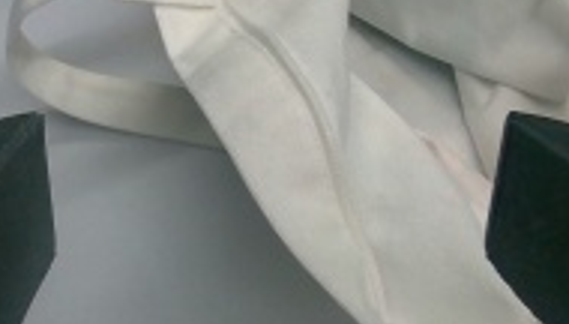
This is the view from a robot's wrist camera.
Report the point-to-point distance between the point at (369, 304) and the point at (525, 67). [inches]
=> 7.7
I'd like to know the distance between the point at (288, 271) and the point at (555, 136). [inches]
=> 6.8
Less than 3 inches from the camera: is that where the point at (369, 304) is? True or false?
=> false
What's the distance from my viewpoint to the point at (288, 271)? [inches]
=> 10.3
